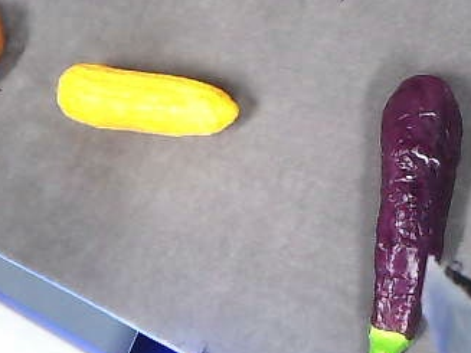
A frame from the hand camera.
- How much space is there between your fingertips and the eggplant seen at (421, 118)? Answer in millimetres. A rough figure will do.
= 254
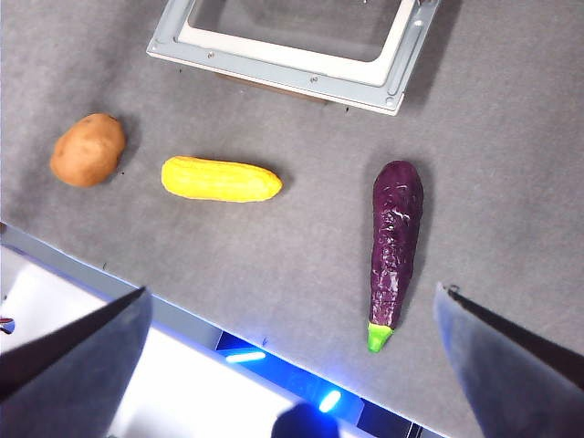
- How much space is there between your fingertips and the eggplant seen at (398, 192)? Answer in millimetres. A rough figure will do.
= 235
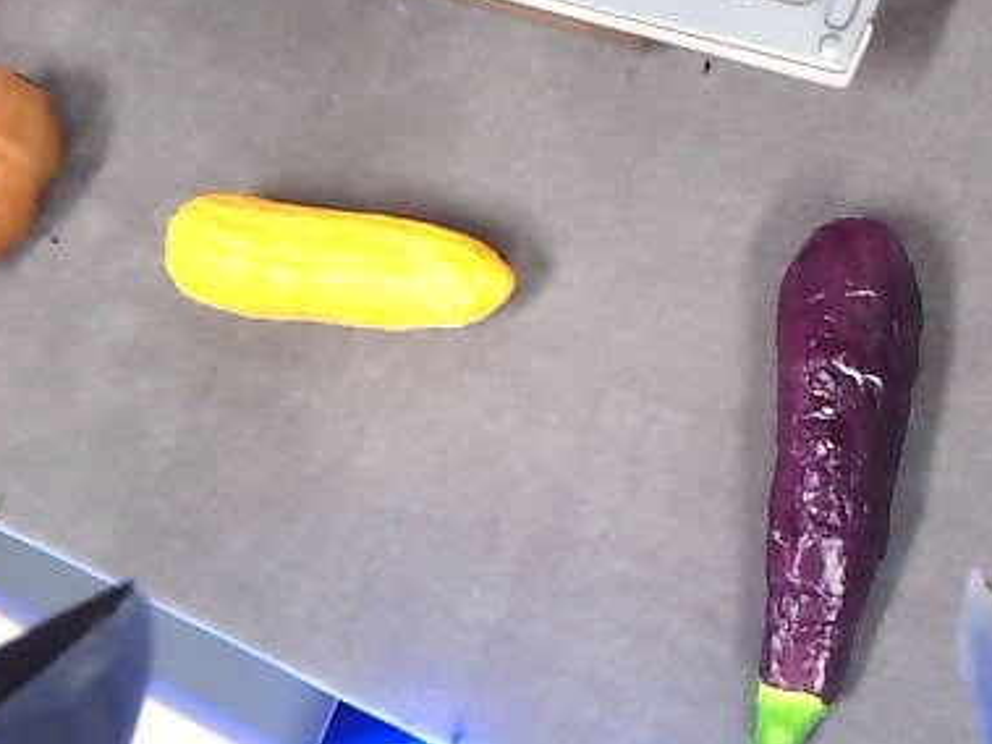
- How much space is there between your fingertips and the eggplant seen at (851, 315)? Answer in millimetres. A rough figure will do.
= 232
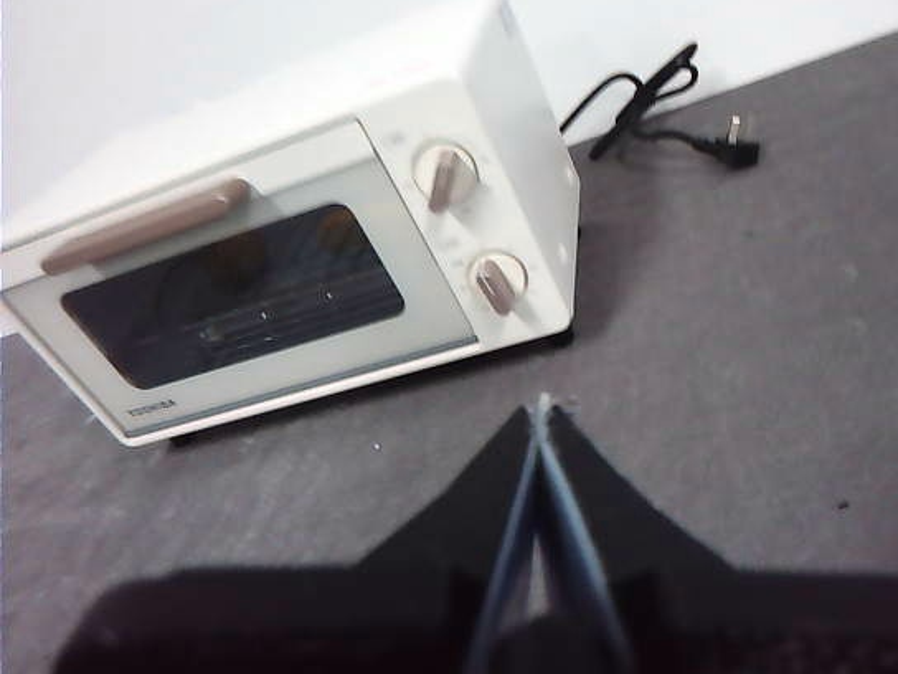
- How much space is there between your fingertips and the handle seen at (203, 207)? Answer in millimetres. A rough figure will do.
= 340
